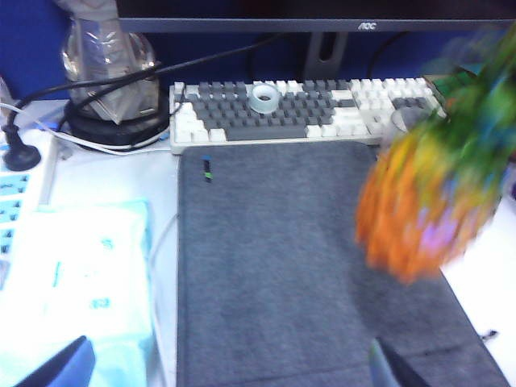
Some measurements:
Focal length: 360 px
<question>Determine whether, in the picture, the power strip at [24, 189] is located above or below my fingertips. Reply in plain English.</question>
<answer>In the picture, the power strip at [24, 189] is above the fingertips.</answer>
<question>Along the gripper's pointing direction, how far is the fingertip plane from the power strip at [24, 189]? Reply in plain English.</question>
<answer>Approx. 29.4 centimeters.</answer>
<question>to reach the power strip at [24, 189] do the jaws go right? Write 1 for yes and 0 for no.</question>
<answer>0</answer>
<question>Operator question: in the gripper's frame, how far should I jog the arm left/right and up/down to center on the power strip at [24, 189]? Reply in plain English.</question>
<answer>The gripper should go 26.1 centimeters to the left and 11.5 centimeters down.</answer>
